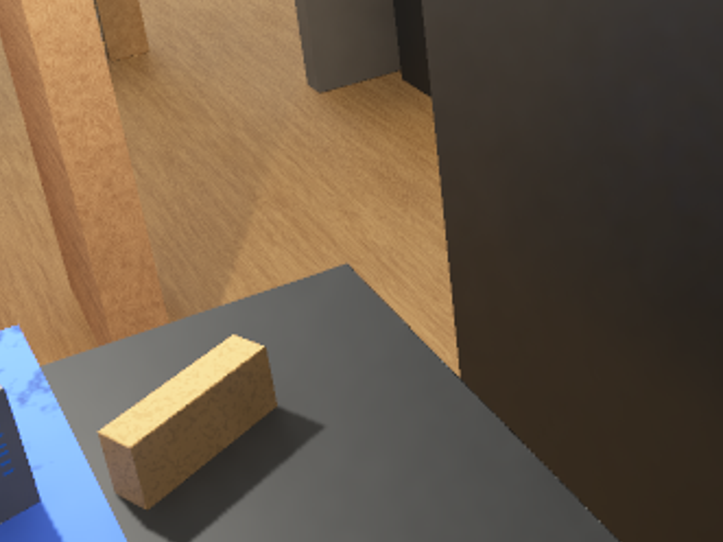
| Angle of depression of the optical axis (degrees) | 30 |
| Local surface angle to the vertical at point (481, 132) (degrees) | 0 |
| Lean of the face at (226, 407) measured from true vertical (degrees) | 0 |
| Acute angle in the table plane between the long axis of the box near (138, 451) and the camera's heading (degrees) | 43 |
